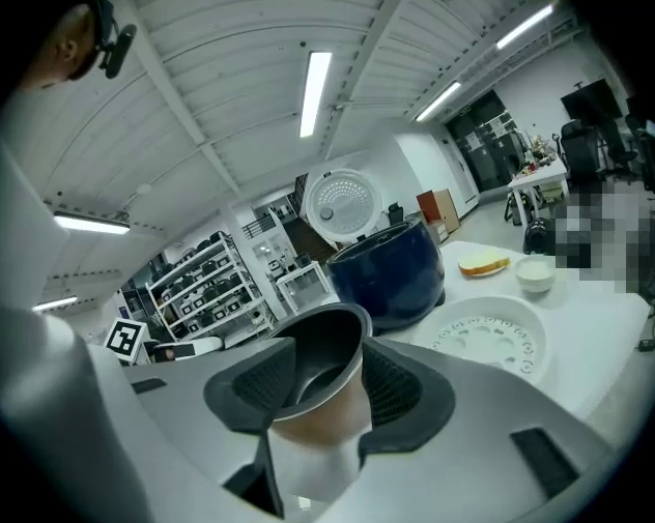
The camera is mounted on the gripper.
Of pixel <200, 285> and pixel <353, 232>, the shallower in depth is pixel <353, 232>.
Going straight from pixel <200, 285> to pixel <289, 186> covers 4.78 metres.
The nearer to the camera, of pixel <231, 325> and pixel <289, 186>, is pixel <231, 325>.
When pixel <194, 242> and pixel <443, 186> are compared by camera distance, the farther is pixel <194, 242>.
